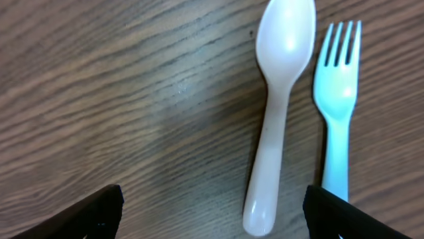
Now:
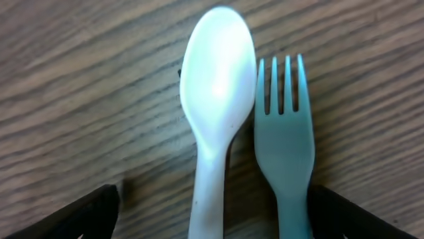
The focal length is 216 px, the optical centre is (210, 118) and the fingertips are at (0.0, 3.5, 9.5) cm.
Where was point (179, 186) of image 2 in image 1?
[246, 121]
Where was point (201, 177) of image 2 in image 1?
[271, 111]
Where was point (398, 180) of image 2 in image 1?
[404, 113]
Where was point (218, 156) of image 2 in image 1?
[285, 95]
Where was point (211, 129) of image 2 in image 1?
[281, 75]
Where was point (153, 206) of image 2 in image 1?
[227, 135]
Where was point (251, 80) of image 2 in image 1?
[313, 38]
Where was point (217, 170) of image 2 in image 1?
[283, 106]
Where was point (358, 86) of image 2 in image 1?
[385, 44]
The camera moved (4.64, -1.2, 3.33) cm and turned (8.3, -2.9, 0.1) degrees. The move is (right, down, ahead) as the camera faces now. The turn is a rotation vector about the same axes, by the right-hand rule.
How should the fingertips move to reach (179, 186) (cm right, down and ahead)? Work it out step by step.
In image 1: (246, 121)
Lens distortion: small
With the camera's turn undone = (246, 121) rotated by (-8.3, 2.9, -0.1) degrees = (258, 153)
Parallax in x = 258 - 179 = 79 px
Pixels from centre = 258 - 210 = 48 px
Depth = (focal length * move right - pixels from centre * move ahead) / parallax = (216 * 4.64 - 48 * 3.33) / 79 = (1002.24 - 159.84) / 79 = 842.4 / 79 = 10.7 cm
Right of the camera = (x - centre x) * depth / focal length = (179 - 210) * 10.7 / 216 = -1.5 cm
Down from the camera = (y - centre y) * depth / focal length = (186 - 118) * 10.7 / 216 = 3.4 cm
Offset = (right, down, depth) - fingertips = (-1.5, 3.4, 10.7) - (0.0, 3.5, 9.5) = (-1.5, -0.1, 1.2) cm
Between the fingers? maybe
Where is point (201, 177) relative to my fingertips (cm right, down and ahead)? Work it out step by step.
In image 1: (271, 111)
Lens distortion: small
With the camera's turn undone = (271, 111) rotated by (-8.3, 2.9, -0.1) degrees = (283, 142)
Parallax in x = 283 - 201 = 82 px
Pixels from centre = 283 - 210 = 73 px
Depth = (focal length * move right - pixels from centre * move ahead) / parallax = (216 * 4.64 - 73 * 3.33) / 82 = (1002.24 - 243.09) / 82 = 759.15 / 82 = 9.3 cm
Right of the camera = (x - centre x) * depth / focal length = (201 - 210) * 9.3 / 216 = -0.4 cm
Down from the camera = (y - centre y) * depth / focal length = (177 - 118) * 9.3 / 216 = 2.5 cm
Offset = (right, down, depth) - fingertips = (-0.4, 2.5, 9.3) - (0.0, 3.5, 9.5) = (-0.4, -1.0, -0.2) cm
Between the fingers? yes
